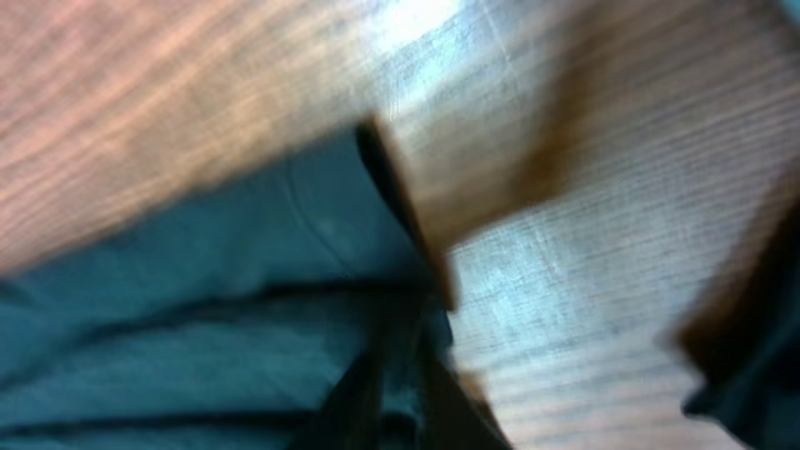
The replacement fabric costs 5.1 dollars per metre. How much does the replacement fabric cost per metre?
5.1 dollars
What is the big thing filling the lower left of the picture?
It is a piece of dark bluish-green fabric with folds in it.
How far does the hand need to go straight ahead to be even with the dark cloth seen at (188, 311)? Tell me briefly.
0.050 metres forward.
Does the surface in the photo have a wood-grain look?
Yes, it has streaky lines like wood grain.
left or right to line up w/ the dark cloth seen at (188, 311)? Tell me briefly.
Confirmed: left.
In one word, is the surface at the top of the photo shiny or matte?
Shiny
